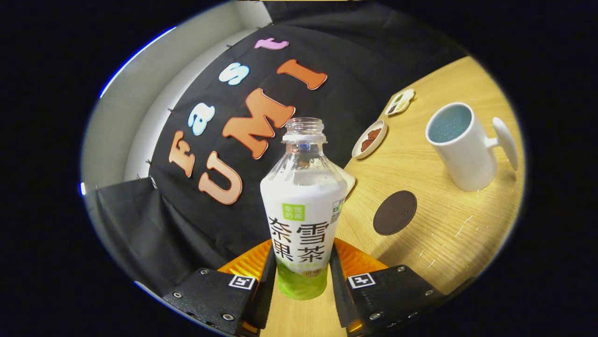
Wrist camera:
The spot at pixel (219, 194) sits 31.5 in from the camera.
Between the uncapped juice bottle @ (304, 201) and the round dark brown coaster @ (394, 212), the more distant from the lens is the round dark brown coaster.
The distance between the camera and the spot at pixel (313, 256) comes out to 4.0 in.
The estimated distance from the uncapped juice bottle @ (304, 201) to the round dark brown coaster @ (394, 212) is 9.9 in.
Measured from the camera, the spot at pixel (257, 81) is 26.9 in away.
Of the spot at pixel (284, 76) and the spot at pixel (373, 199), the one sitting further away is the spot at pixel (284, 76).
